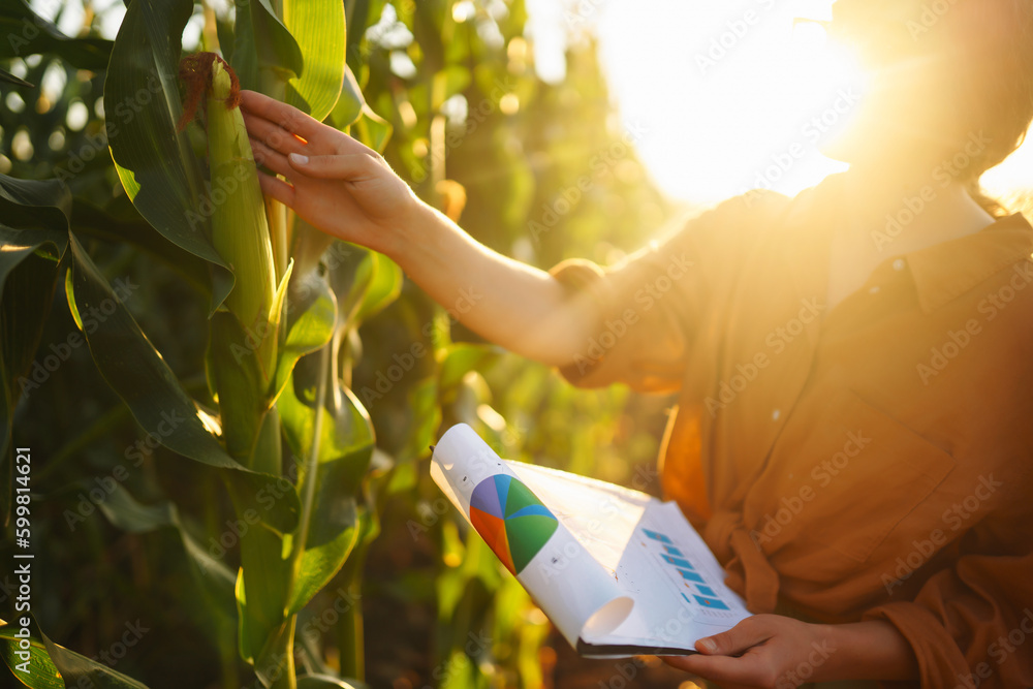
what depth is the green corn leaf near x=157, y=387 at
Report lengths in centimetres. 60.6 cm
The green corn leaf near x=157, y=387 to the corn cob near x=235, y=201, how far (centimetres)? 16.3 cm
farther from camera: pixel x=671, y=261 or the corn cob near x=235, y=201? pixel x=671, y=261
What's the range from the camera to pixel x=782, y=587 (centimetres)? 77.0 cm
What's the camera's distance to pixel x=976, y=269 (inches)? 27.4 in
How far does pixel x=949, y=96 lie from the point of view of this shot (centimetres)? 69.4 cm
